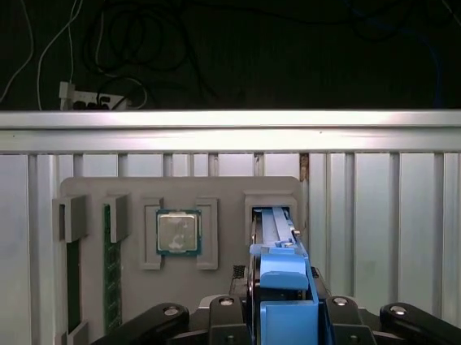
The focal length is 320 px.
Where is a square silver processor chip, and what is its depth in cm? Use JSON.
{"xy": [177, 234], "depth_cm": 26.2}
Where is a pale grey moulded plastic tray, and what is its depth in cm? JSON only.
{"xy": [220, 194], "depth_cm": 27.3}
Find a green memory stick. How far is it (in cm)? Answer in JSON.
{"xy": [110, 267], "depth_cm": 25.7}
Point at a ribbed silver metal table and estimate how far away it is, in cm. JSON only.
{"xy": [406, 224], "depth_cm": 28.5}
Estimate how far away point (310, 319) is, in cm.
11.1
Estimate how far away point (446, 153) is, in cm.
28.3
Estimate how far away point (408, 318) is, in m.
0.103
